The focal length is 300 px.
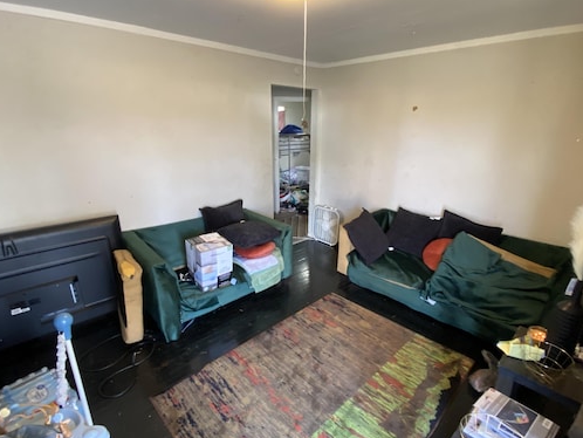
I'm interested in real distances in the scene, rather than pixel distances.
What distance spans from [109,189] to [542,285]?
3.41 meters

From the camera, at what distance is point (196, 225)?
3.05m

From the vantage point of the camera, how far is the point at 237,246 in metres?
2.69

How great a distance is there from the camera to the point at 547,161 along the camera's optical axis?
91.2 inches

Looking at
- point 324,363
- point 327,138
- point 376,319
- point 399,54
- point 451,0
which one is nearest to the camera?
point 451,0

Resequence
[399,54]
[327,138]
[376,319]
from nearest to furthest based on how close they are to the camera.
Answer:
[376,319] < [399,54] < [327,138]

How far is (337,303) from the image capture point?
277cm

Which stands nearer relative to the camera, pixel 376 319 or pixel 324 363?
pixel 324 363

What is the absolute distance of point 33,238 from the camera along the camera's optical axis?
82.5 inches

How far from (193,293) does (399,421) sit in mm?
1700

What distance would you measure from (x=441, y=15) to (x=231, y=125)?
202 cm

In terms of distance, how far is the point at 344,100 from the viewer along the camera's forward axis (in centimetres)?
365

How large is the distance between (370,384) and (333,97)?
10.5ft

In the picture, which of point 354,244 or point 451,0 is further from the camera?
point 354,244

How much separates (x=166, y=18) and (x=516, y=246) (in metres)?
3.25

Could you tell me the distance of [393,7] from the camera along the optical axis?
5.92ft

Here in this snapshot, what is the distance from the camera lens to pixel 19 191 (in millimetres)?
2147

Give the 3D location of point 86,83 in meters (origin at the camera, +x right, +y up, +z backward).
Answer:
(-1.49, 0.97, -2.29)

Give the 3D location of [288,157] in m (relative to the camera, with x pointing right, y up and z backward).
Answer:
(-0.04, 1.16, -5.82)

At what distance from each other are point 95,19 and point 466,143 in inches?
123

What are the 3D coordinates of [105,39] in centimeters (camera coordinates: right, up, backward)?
(-135, 130, -231)

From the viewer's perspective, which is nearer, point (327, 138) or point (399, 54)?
point (399, 54)

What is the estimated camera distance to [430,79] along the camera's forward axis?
2.88 metres
